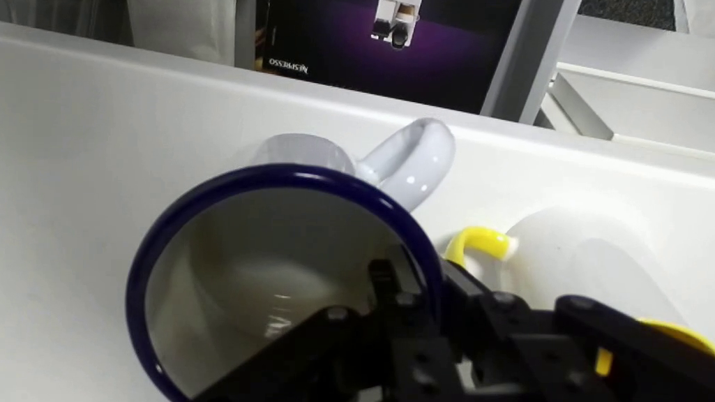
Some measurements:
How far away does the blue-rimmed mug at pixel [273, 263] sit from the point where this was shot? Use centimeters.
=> 19.8
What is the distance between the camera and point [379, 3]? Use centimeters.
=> 42.0
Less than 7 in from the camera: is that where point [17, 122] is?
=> No.
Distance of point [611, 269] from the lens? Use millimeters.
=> 232
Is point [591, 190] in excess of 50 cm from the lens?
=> No.
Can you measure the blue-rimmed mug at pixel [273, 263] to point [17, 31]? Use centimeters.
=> 23.6
